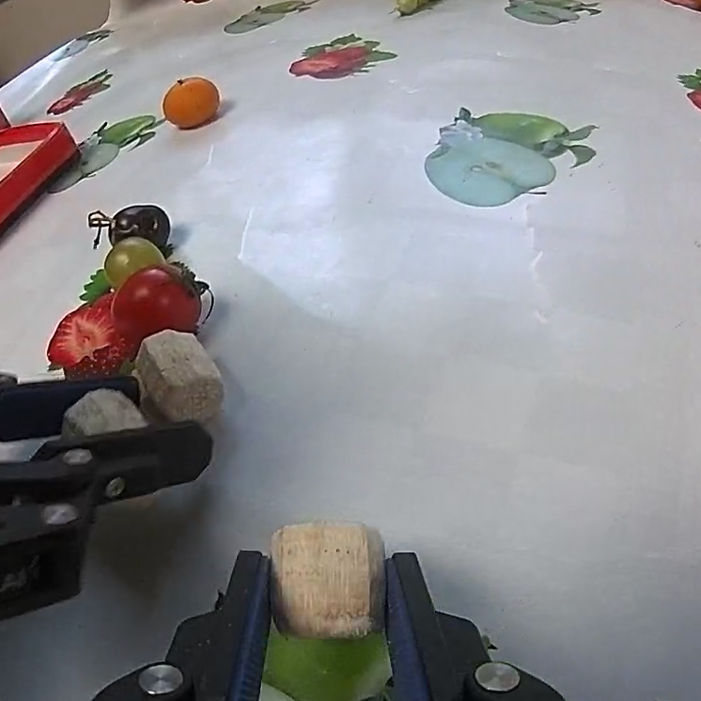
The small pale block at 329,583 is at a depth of 11.1 centimetres.
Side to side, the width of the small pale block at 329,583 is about 2.2 centimetres.
